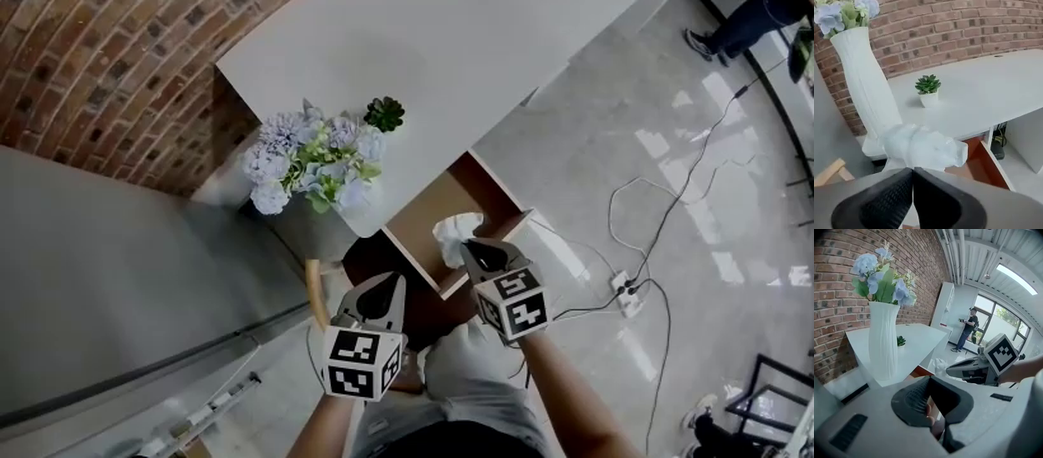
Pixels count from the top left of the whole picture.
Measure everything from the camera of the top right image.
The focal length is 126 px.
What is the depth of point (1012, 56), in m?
0.662
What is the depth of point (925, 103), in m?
0.352
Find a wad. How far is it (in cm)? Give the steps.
Position in the image: (924, 144)
Edges: (882, 146), (966, 148)
Span in the image = √((966 − 882)² + (148 − 146)²) = 84 px
True span ≈ 8.9 cm
Depth = focal length × true span / span in the image = 126 × 8.9 / 84 = 13.4 cm
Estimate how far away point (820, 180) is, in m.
0.277
